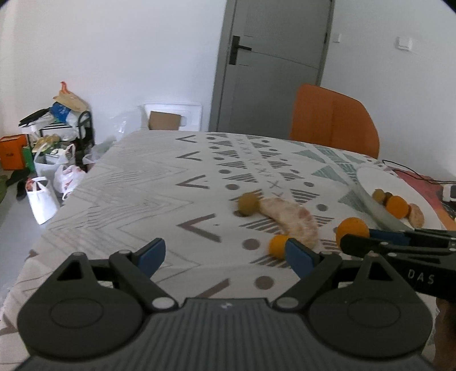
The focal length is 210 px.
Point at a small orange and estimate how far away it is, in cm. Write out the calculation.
Location: (278, 246)
Edges: (274, 258), (282, 234)
Size in pixels = sqrt((282 - 274)^2 + (258 - 234)^2) = 25 px
Physical size: about 2.5 cm
Depth = focal length * physical size / size in pixels = 210 * 2.5 / 25 = 21.0 cm
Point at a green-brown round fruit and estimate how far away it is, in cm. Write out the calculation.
Location: (248, 203)
Edges: (248, 192), (248, 215)
Size in pixels = 215 - 192 = 23 px
Physical size: about 2.7 cm
Depth = focal length * physical size / size in pixels = 210 * 2.7 / 23 = 24.7 cm
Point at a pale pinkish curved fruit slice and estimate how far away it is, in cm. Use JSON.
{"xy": [290, 218], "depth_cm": 23.7}
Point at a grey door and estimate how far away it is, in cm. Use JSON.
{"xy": [273, 66], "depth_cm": 141.4}
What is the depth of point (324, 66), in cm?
142.1
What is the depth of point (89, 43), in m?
1.08
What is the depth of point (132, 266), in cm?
8.0
